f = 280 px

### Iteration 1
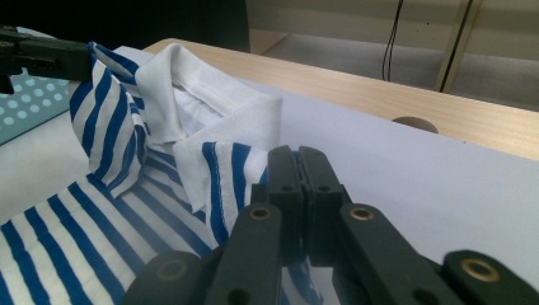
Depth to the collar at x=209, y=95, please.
The collar at x=209, y=95 sits 0.182 m from the camera.
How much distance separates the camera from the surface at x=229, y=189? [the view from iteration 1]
The estimated depth of the surface at x=229, y=189 from the camera is 0.144 m.
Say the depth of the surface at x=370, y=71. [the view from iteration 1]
The z-distance from the camera to the surface at x=370, y=71 is 1.445 m.

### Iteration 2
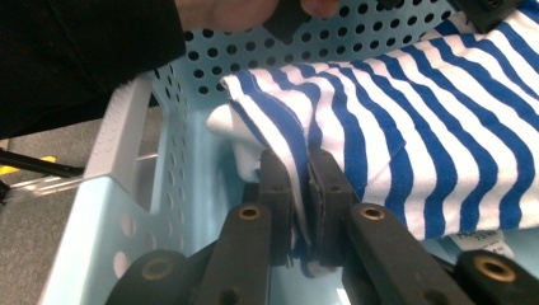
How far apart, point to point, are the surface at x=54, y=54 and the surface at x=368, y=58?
From the surface at x=54, y=54 to the surface at x=368, y=58 it is 0.224 m.
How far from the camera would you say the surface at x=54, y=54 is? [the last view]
The surface at x=54, y=54 lies at roughly 0.115 m from the camera.
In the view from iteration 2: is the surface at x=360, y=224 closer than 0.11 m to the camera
Yes
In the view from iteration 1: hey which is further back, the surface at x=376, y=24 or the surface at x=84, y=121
Given the surface at x=376, y=24 and the surface at x=84, y=121, the farther one from the lens is the surface at x=376, y=24.
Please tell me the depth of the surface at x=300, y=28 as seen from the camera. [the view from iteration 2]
Looking through the camera, the surface at x=300, y=28 is about 0.217 m away.
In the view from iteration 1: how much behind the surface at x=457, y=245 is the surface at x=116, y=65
How much farther the surface at x=116, y=65 is than the surface at x=457, y=245 from the camera: 0.035 m.
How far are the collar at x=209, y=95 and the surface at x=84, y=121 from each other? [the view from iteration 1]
distance from the collar at x=209, y=95 to the surface at x=84, y=121 is roughly 0.112 m
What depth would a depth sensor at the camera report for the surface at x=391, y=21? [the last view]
The depth of the surface at x=391, y=21 is 0.223 m.
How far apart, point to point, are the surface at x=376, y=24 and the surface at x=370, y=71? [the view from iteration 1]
The estimated distance from the surface at x=370, y=71 to the surface at x=376, y=24 is 0.273 m.
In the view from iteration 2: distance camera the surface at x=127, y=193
From the lens, the surface at x=127, y=193 is about 0.105 m away.
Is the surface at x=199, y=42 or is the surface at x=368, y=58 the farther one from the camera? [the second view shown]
Of the surface at x=199, y=42 and the surface at x=368, y=58, the one sitting further away is the surface at x=368, y=58.
